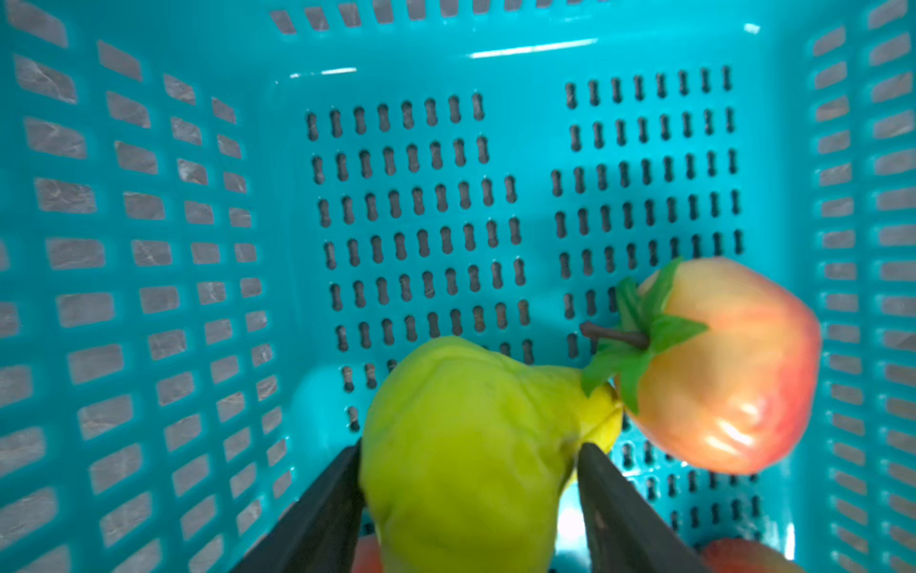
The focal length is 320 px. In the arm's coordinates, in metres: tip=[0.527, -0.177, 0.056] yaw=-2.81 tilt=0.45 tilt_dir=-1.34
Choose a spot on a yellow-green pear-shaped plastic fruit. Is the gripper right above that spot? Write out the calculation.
Yellow-green pear-shaped plastic fruit: at (476, 426)
Spot straight below the gripper: (460, 468)
Error right in the image ≈ 0.003 m
Error up in the image ≈ 0.020 m
Image right, in the arm's axes = (cos(yaw), sin(yaw)) = (cos(-2.81), sin(-2.81)) = (-0.946, -0.326)
Image up, in the arm's axes = (-sin(yaw), cos(yaw)) = (0.326, -0.946)
Move = error right · image right + error up · image up = 0.003 · (-0.946, -0.326) + 0.020 · (0.326, -0.946) = (0.004, -0.020) m
New position = tip + move = (0.527, -0.177) + (0.004, -0.020) = (0.531, -0.197) m
Length of the move = √(0.004² + (-0.020)²) = 0.02040 m
Lined up (within 0.02 m)? 0.02040 ≥ 0.02, so no
